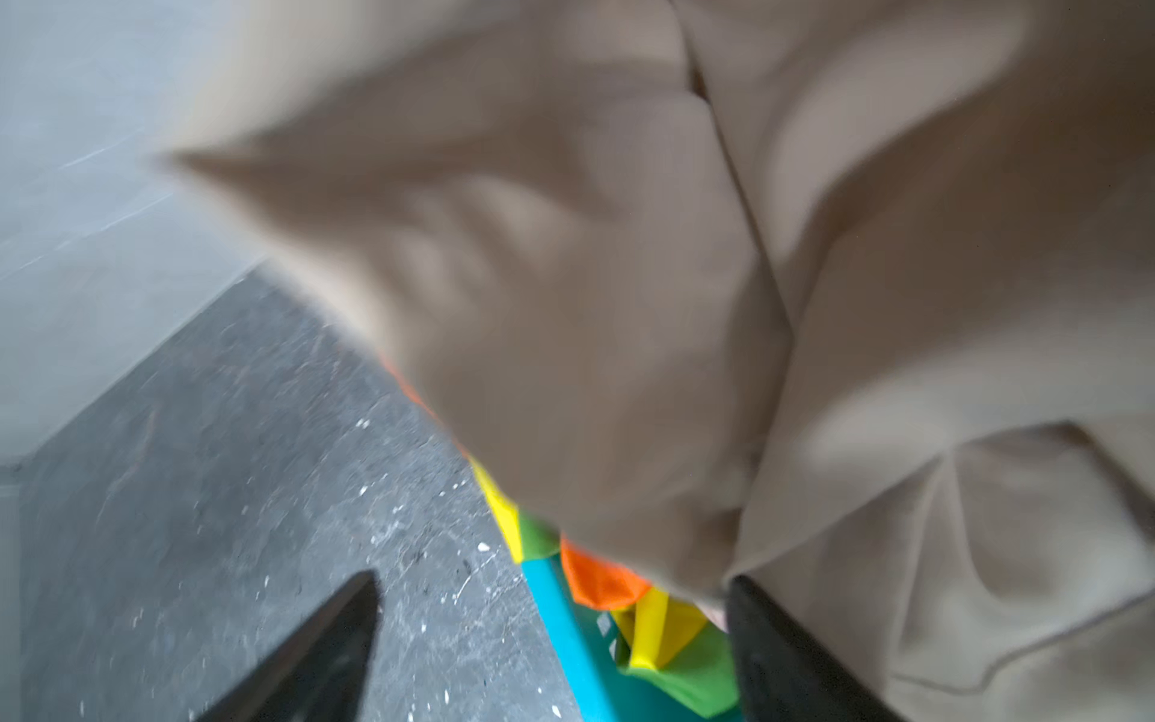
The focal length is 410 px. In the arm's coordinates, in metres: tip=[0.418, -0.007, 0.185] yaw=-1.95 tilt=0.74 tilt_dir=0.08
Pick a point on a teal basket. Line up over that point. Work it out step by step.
Teal basket: pixel (615, 698)
Going straight down, the gripper lands at: (658, 494)
Error right in the image ~ -0.005 m
Error up in the image ~ -0.058 m
Image right, in the arm's axes = (cos(yaw), sin(yaw)) = (cos(-1.95), sin(-1.95)) = (-0.370, -0.929)
Image up, in the arm's axes = (-sin(yaw), cos(yaw)) = (0.929, -0.370)
Move = error right * image right + error up * image up = -0.005 * (-0.370, -0.929) + (-0.058) * (0.929, -0.370) = (-0.052, 0.026) m
Target = tip + move = (0.418, -0.007) + (-0.052, 0.026) = (0.366, 0.019) m
Length of the move = sqrt((-0.052)**2 + 0.026**2) = 0.058 m
Already lined up (within 0.02 m)? 0.058 >= 0.02, so no
